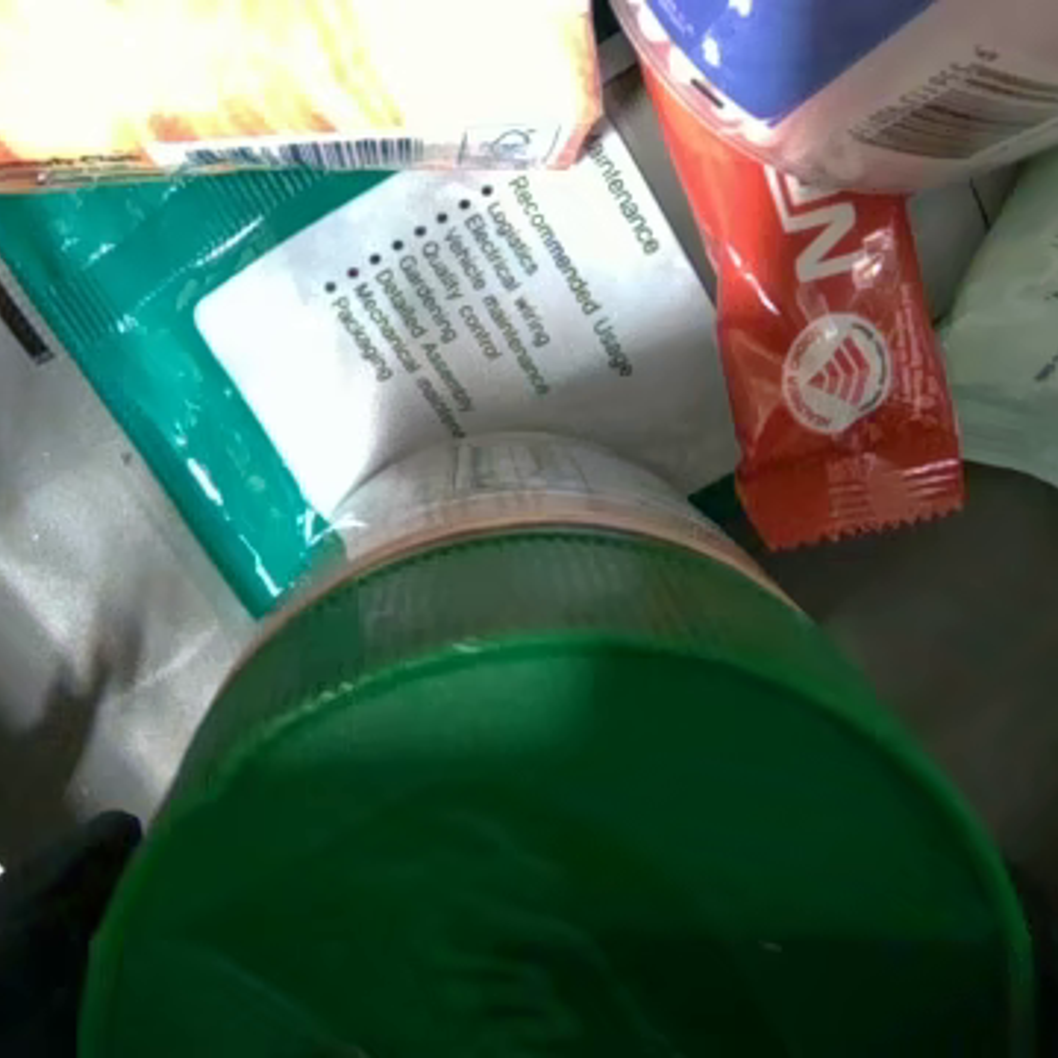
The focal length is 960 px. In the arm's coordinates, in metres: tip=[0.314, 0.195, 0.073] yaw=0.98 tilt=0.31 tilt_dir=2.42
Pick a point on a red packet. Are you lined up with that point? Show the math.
Red packet: at (824, 318)
Going straight down, the gripper lands at: (496, 866)
Gap right in the image: about 0.041 m
Gap up in the image: about 0.056 m
Image right, in the arm's axes = (cos(yaw), sin(yaw)) = (cos(0.98), sin(0.98)) = (0.557, 0.830)
Image up, in the arm's axes = (-sin(yaw), cos(yaw)) = (-0.830, 0.557)
Move = gap right * image right + gap up * image up = 0.041 * (0.557, 0.830) + 0.056 * (-0.830, 0.557) = (-0.024, 0.065) m
New position = tip + move = (0.314, 0.195) + (-0.024, 0.065) = (0.290, 0.260) m
Length of the move = sqrt((-0.024)^2 + 0.065^2) = 0.069 m
Lined up (within 0.02 m)? 0.069 >= 0.02, so no
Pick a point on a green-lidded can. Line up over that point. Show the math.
Green-lidded can: at (562, 824)
Going straight down, the gripper lands at: (496, 866)
Gap right in the image: about 0.003 m
Gap up in the image: about 0.019 m
Image right, in the arm's axes = (cos(yaw), sin(yaw)) = (cos(0.98), sin(0.98)) = (0.557, 0.830)
Image up, in the arm's axes = (-sin(yaw), cos(yaw)) = (-0.830, 0.557)
Move = gap right * image right + gap up * image up = 0.003 * (0.557, 0.830) + 0.019 * (-0.830, 0.557) = (-0.014, 0.013) m
New position = tip + move = (0.314, 0.195) + (-0.014, 0.013) = (0.300, 0.208) m
Length of the move = sqrt((-0.014)^2 + 0.013^2) = 0.019 m
Lined up before moving (within 0.02 m)? 0.019 < 0.02, so yes
